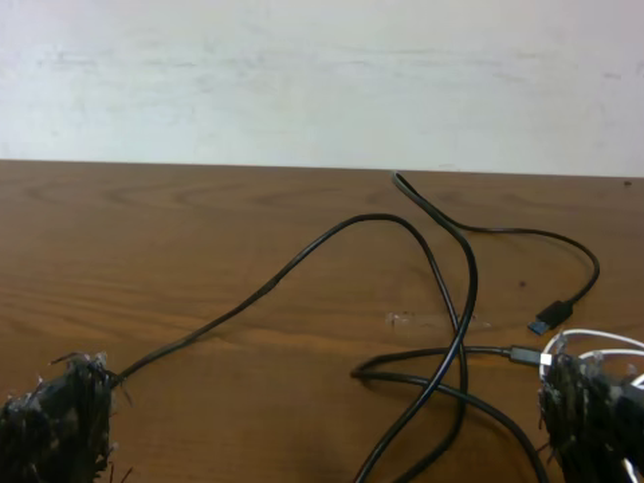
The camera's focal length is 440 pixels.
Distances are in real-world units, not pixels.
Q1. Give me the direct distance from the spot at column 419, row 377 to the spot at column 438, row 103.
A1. 0.381 m.

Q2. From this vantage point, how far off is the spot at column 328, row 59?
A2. 0.542 m.

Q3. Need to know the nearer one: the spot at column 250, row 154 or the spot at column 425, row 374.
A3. The spot at column 425, row 374.

